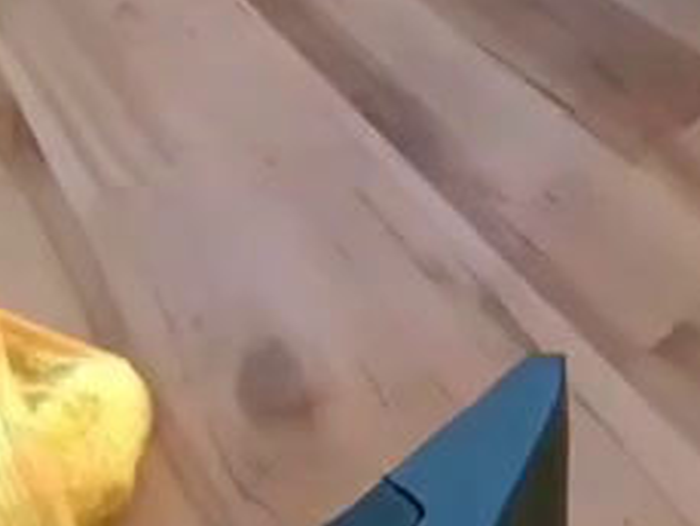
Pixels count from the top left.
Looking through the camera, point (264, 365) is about 27 centimeters away.
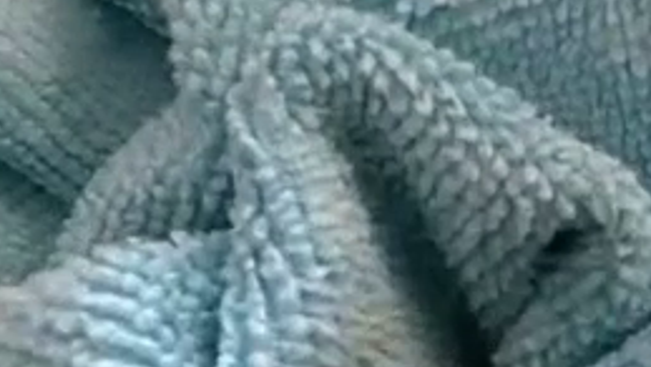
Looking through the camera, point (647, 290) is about 7 centimeters away.
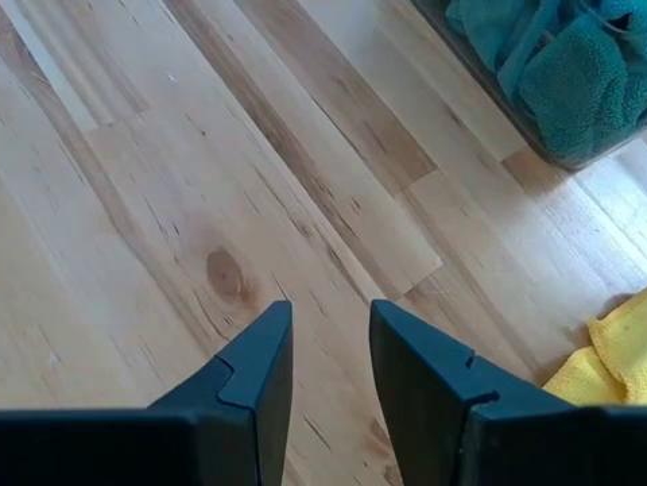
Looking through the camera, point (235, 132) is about 25 centimeters away.
